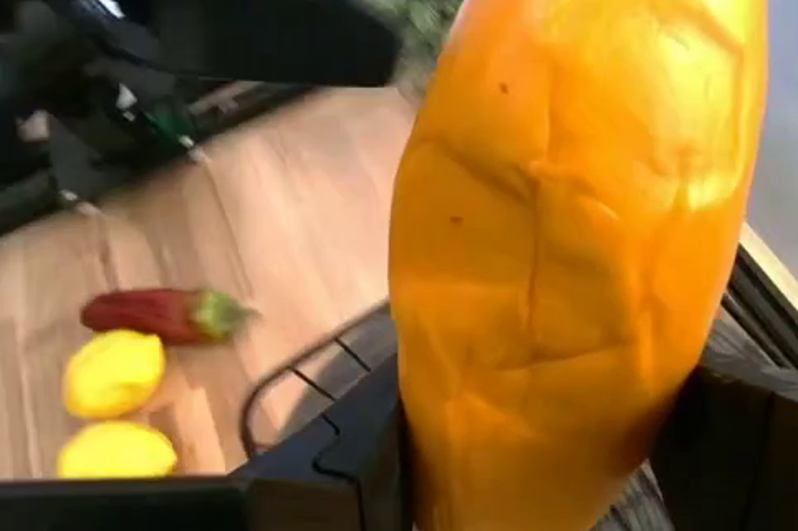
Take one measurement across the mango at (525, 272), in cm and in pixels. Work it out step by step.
True span ~ 4.8 cm
Edge pixels: (389, 272), (729, 272)
Apparent span = 729 - 389 = 340 px
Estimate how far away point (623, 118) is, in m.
0.06
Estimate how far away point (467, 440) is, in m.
0.08
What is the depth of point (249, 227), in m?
0.45
